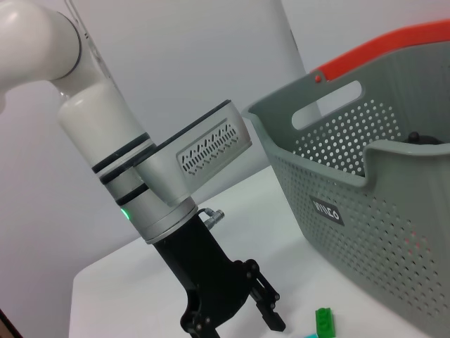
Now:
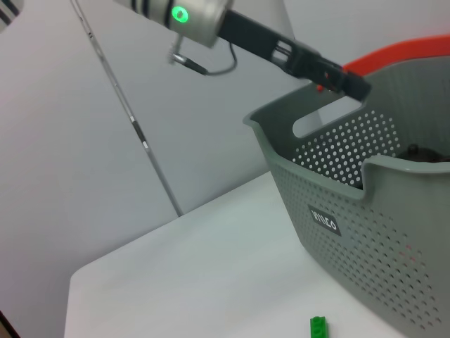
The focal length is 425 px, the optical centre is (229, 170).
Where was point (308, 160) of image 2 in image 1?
[308, 151]
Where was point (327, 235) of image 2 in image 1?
[330, 226]
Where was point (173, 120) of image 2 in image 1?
[171, 116]
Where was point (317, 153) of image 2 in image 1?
[317, 144]
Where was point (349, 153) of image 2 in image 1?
[349, 144]
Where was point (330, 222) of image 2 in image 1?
[333, 212]
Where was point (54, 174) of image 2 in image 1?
[54, 175]
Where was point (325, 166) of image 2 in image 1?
[325, 157]
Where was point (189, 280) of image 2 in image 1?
hidden
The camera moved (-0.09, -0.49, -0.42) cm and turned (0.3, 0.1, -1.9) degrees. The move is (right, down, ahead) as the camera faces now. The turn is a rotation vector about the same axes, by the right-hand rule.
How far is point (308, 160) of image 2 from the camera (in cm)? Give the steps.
Same point in image 1: (308, 151)
Lens distortion: small
Without the rotation = (308, 151) rotated by (-0.3, -0.1, 1.9) degrees = (308, 156)
Parallax in y = 156 - 160 = -4 px, too small to triangulate
Depth: about 59.1 cm
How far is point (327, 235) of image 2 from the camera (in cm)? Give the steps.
Same point in image 1: (330, 226)
Lens distortion: small
Without the rotation = (330, 226) rotated by (-0.3, -0.1, 1.9) degrees = (327, 232)
Parallax in y = 232 - 235 = -3 px, too small to triangulate
Depth: about 43.7 cm
